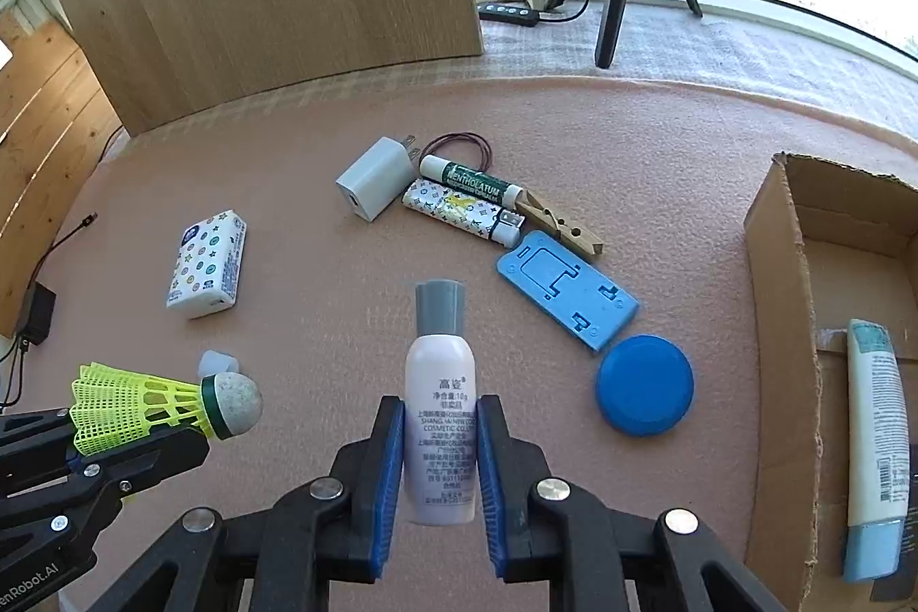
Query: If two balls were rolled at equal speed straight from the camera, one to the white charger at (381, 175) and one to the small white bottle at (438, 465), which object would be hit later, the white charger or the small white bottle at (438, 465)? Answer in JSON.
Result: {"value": "the white charger"}
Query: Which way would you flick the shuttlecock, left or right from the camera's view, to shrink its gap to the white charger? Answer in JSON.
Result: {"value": "right"}
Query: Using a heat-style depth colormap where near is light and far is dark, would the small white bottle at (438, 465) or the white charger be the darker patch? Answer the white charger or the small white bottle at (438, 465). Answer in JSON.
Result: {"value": "the white charger"}
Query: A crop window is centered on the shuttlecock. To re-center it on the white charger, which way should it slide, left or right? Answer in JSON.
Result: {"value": "right"}
